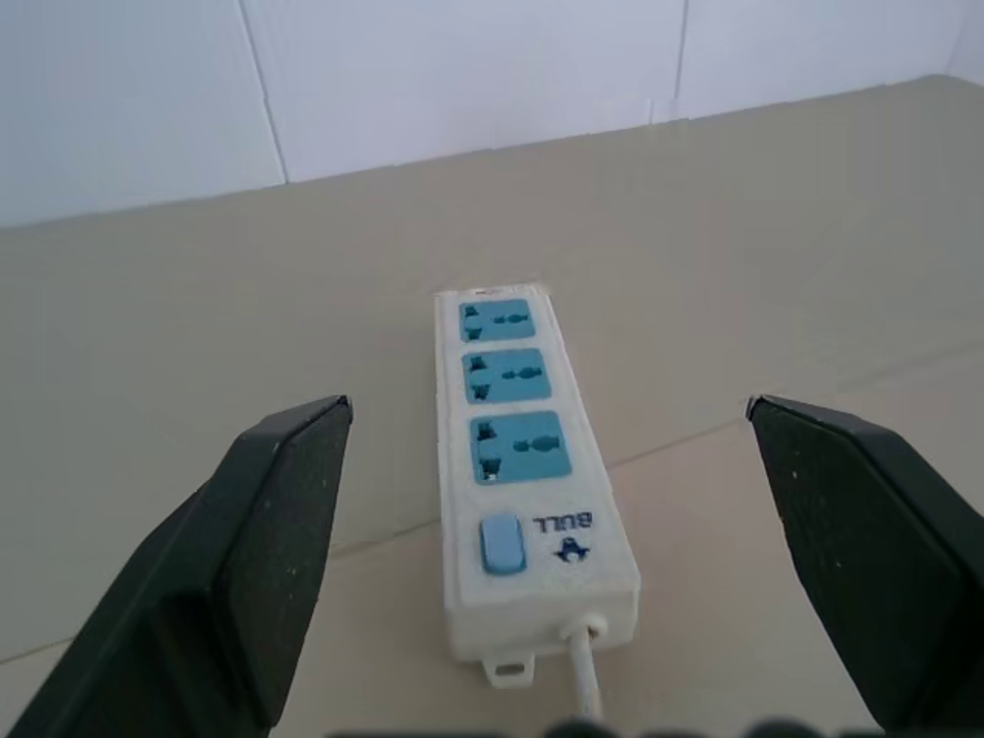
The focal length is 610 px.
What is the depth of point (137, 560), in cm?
6.1
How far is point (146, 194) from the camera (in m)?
0.46
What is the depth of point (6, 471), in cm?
26.9
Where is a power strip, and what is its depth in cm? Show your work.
Position in the image: (523, 478)
Opposite edges: (440, 489), (607, 482)
Size in pixels = √((607 - 440)² + (489 - 482)²) = 167 px
Real size ≈ 5.3 cm
Depth = focal length × real size / size in pixels = 610 × 5.3 / 167 = 19.4 cm
